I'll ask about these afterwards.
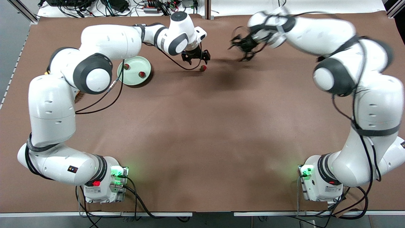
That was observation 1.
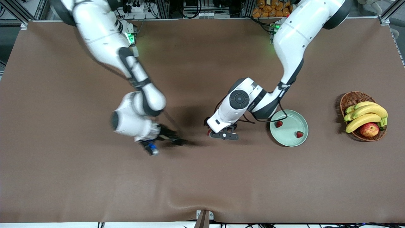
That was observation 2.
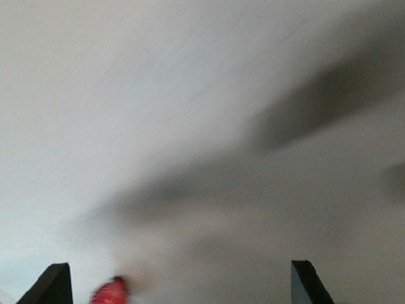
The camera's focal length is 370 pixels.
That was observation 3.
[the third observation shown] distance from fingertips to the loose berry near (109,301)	7.0 inches
